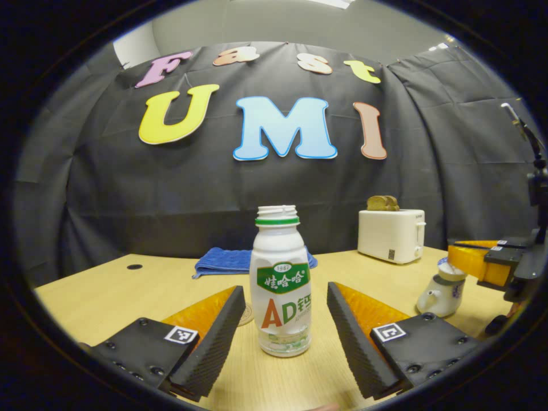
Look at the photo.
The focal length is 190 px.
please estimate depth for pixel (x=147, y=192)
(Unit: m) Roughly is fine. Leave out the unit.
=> 0.54
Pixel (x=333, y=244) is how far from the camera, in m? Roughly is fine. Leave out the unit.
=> 0.64
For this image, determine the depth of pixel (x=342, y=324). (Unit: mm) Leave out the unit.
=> 86
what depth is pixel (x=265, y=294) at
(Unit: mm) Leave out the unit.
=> 144
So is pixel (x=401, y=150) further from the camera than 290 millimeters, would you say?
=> Yes
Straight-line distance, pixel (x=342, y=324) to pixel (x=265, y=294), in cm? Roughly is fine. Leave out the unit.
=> 8
